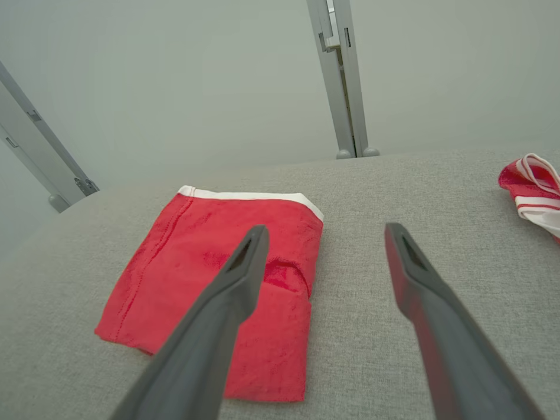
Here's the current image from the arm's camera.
pixel column 269, row 327 distance to camera: 20 cm
farther of pixel column 225, row 70 and pixel column 320, row 275: pixel column 225, row 70
distance pixel column 58, row 127 to pixel column 269, row 327: 119 cm
more remote of pixel column 58, row 127 and pixel column 22, row 38: pixel column 58, row 127
